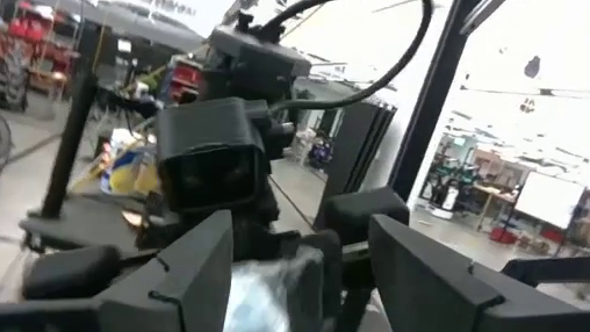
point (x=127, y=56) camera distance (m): 4.77
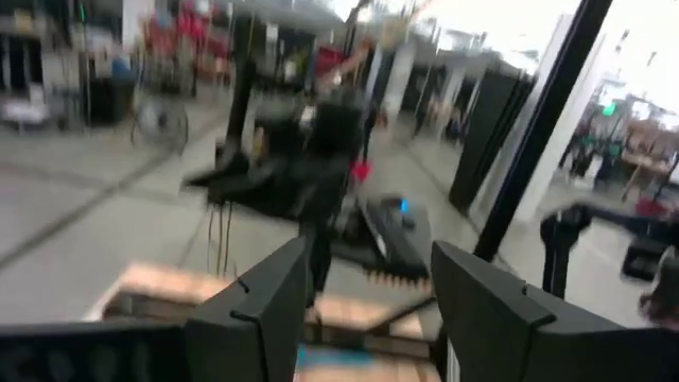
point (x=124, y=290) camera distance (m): 0.77
